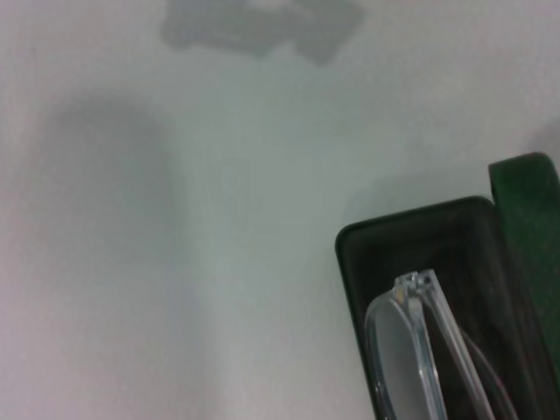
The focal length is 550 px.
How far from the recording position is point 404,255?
9.23 inches

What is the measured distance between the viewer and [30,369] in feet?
0.854

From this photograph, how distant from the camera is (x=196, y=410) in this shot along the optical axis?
0.246 m

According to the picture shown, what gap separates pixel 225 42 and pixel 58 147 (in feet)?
0.323

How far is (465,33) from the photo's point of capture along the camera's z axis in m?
0.254

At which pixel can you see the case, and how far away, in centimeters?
(416, 230), 23.7 centimeters

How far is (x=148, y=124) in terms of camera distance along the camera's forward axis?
274mm

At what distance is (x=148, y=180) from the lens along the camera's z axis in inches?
10.58

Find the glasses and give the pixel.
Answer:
[416,356]

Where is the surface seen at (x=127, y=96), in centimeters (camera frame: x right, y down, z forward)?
(-7.6, -5.7, 27.8)

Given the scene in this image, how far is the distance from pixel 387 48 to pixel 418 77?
2.0 centimetres

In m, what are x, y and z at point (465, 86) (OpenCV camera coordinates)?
(0.084, -0.056, 0.250)

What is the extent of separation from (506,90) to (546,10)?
0.132ft

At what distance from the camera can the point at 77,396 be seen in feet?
0.836

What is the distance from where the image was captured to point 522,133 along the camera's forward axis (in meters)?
0.242

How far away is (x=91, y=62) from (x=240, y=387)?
0.583 feet
